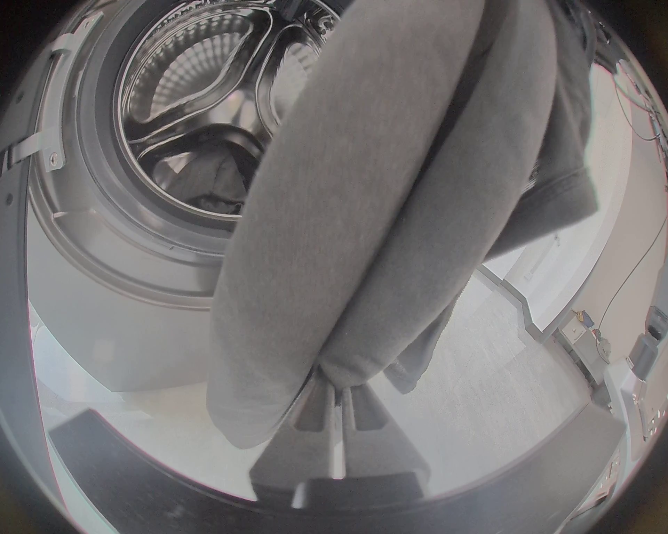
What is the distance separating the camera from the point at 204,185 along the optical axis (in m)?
0.221

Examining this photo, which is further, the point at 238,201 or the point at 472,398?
the point at 472,398

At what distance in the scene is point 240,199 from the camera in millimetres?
254

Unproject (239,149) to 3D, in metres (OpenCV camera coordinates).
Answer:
(-0.201, -0.254, 0.322)

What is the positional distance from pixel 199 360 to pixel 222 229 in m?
0.217

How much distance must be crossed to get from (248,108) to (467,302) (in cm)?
142.1

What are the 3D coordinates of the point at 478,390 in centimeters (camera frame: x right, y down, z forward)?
(53.2, 45.4, 46.4)

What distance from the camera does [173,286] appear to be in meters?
0.150

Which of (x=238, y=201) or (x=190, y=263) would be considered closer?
(x=190, y=263)

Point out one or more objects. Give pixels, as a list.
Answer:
- drum (188, 89)

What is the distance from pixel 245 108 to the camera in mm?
269

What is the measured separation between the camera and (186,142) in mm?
256

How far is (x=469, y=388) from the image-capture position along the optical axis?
46.8 cm

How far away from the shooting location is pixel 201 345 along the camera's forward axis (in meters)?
0.216

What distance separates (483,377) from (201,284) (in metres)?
0.931

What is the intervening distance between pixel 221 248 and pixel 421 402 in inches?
23.07

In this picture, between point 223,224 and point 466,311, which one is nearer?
point 223,224

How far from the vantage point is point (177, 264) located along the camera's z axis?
0.467 ft
